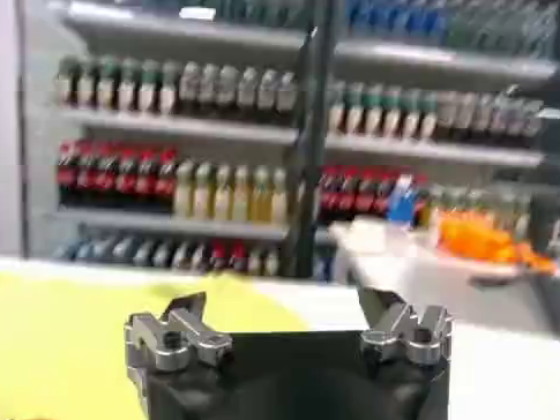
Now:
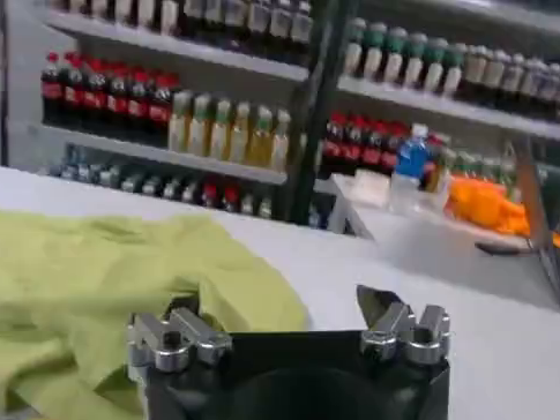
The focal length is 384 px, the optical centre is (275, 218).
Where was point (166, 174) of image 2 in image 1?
[175, 241]
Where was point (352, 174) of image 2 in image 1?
[349, 221]
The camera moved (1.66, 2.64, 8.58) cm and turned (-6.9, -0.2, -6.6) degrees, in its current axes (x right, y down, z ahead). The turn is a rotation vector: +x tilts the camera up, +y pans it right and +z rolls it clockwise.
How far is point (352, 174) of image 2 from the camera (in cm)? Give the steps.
Match in image 1: (349, 221)
Lens distortion: small
Corrected for the turn = (349, 221) rotated by (6.9, 0.2, 6.6) degrees = (353, 183)
Shift in y = 183 - 174 = 9 px, too small to triangulate
Estimated depth ≈ 139.0 cm
